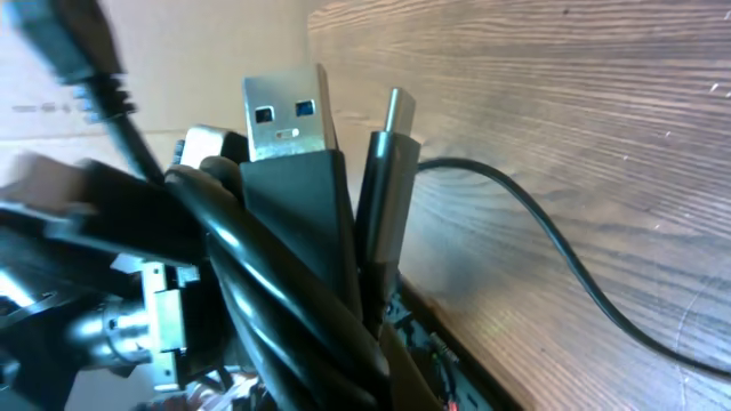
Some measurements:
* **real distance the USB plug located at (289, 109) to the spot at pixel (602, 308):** 241 mm
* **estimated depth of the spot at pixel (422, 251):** 450 mm
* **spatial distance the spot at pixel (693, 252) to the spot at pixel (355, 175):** 464 mm
